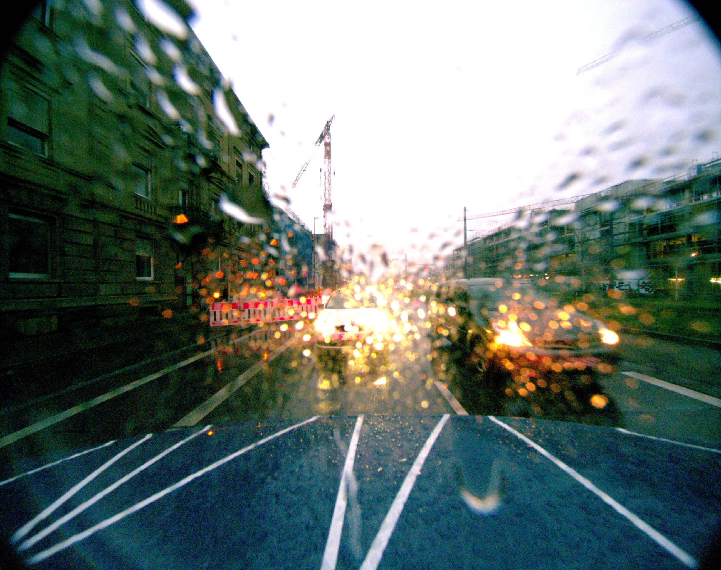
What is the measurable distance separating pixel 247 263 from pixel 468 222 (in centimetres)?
2210

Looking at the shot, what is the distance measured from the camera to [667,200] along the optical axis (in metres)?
43.2

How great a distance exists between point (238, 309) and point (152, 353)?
3.44 meters

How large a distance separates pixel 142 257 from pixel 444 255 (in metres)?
29.0

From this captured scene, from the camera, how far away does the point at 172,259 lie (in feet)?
40.7

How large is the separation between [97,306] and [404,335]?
35.1 ft

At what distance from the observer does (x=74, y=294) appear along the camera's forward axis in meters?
8.25

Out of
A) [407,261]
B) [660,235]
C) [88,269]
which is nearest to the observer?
[88,269]

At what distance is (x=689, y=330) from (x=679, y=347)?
391 cm

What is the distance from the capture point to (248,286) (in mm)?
20601

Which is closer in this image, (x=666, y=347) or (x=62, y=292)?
(x=666, y=347)

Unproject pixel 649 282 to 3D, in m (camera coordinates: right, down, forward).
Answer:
(42.48, -0.74, 37.33)

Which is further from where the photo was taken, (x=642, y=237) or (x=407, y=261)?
(x=407, y=261)

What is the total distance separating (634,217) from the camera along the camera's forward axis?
44282 millimetres

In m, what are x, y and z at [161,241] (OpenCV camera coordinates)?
(-9.29, -2.14, 11.73)

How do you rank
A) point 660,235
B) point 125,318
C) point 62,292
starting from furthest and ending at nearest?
1. point 660,235
2. point 125,318
3. point 62,292

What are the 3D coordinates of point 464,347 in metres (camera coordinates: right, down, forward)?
(1.90, 1.10, 4.71)

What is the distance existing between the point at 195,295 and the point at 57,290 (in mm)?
5303

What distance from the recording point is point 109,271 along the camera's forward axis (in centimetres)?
934

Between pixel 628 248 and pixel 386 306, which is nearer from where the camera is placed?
pixel 386 306

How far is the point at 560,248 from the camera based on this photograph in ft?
207

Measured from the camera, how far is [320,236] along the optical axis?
62.8 meters

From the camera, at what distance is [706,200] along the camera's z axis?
34128 millimetres
